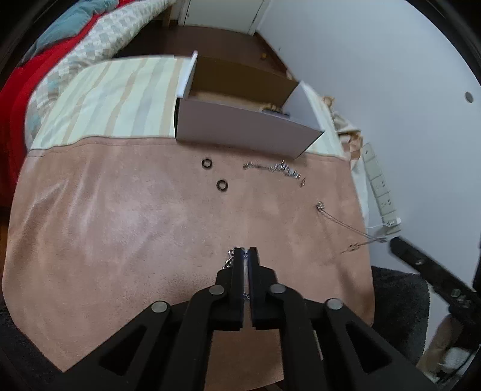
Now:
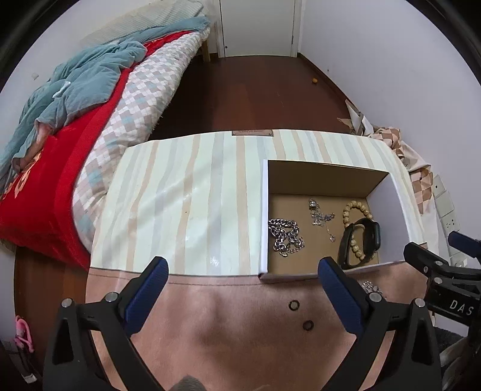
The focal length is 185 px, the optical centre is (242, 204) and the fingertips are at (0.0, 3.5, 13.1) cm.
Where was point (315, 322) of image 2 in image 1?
[229, 183]
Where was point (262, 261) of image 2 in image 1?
[181, 88]
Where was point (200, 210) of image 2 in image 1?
[136, 96]
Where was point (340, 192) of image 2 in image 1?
[257, 96]
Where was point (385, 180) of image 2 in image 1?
[296, 88]
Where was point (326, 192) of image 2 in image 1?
[248, 95]
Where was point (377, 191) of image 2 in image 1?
[291, 99]
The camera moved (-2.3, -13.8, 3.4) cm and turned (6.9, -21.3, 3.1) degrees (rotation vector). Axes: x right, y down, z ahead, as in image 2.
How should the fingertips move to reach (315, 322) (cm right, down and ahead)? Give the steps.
Match in image 1: (229, 183)
Lens distortion: too large to triangulate
Depth ≈ 17.3 cm
Right of the camera ≈ 8.7 cm
Down from the camera ≈ 14.0 cm
From the fingertips = (right, down, depth) − fingertips = (8.7, 14.0, 17.3) − (0.0, 3.5, 13.1) = (8.7, 10.5, 4.2) cm
Is that point where the fingertips would close? no
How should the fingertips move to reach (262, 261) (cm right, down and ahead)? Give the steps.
Match in image 1: (181, 88)
Lens distortion: too large to triangulate
Depth ≈ 14.5 cm
Right of the camera ≈ 1.7 cm
Down from the camera ≈ 4.7 cm
From the fingertips = (right, down, depth) − fingertips = (1.7, 4.7, 14.5) − (0.0, 3.5, 13.1) = (1.7, 1.2, 1.4) cm
Is that point where the fingertips would close? maybe
